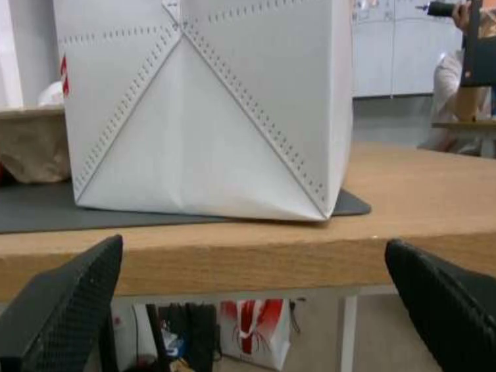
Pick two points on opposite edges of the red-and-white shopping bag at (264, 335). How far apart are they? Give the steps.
Actual span ≈ 30.5 cm
Opposite edges: (220, 335), (289, 335)
Apparent span = 289 - 220 = 69 px
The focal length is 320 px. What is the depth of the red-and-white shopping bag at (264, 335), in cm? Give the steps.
Distance = focal length × actual span / apparent span = 320 × 30.5 / 69 = 141.4 cm
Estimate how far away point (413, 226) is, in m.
0.167
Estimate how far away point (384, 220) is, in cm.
17.7
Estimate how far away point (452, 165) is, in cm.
34.3
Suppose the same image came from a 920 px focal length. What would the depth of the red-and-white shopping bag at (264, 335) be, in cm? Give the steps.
Distance = focal length × actual span / apparent span = 920 × 30.5 / 69 = 406.7 cm
